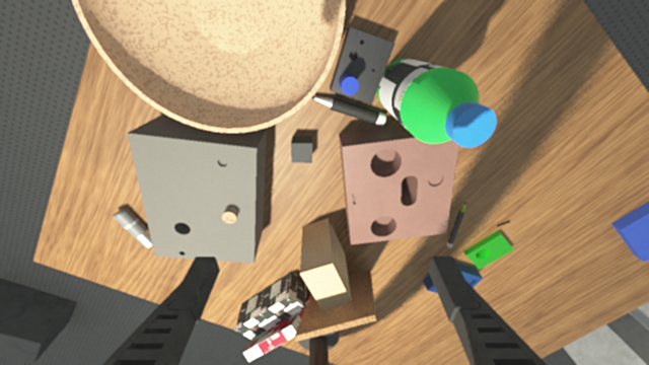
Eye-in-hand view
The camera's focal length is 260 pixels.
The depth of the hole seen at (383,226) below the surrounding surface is 23 millimeters.
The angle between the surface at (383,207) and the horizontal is 0 degrees.
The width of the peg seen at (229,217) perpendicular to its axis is 17 millimeters.
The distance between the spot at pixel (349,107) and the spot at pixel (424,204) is 169 millimeters.
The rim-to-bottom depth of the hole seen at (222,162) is 4 millimeters.
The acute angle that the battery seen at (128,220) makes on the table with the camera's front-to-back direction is 19 degrees.
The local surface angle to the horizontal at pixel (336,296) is 0 degrees.
